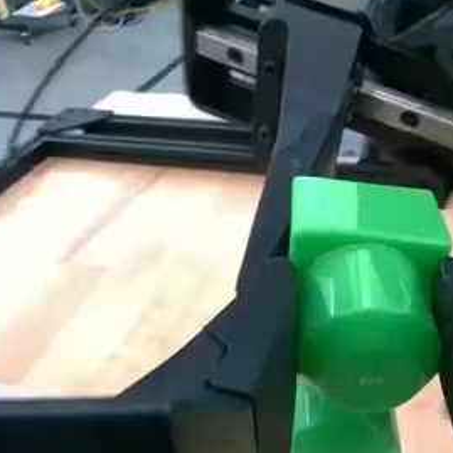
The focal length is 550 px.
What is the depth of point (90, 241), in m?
0.440
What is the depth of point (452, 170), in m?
0.185
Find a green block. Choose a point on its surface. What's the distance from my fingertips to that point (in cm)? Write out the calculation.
Where the fingertips would meet: at (358, 278), depth ≈ 11.0 cm
Green block: at (367, 246), depth ≈ 10.5 cm
Forward = object depth - fingertip depth = 10.5 - 11.0 = -0.5 cm
Right of the fingertips ≈ 0.2 cm
Down from the fingertips ≈ -0.7 cm
Total distance = √(forward² + right² + down²) = √((-0.5)² + 0.2² + (-0.7)²) = 0.9 cm
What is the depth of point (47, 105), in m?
2.872
